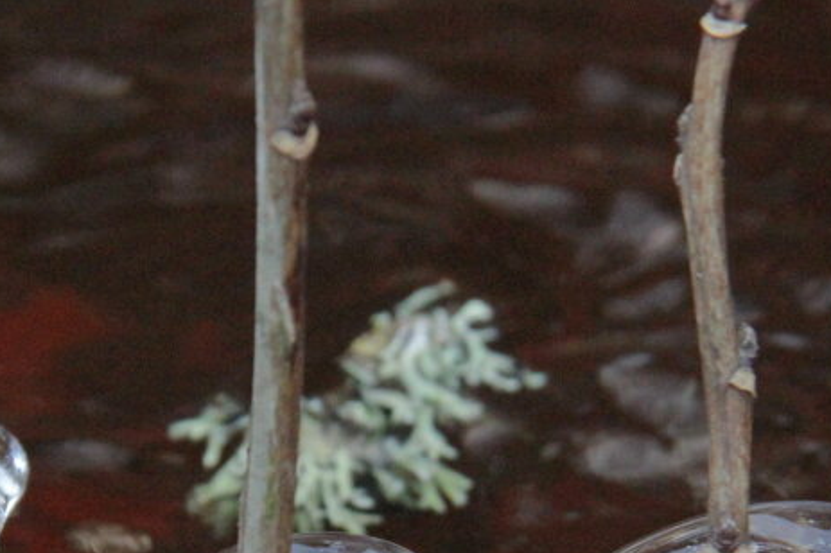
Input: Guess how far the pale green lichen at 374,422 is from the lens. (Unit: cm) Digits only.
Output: 43.9
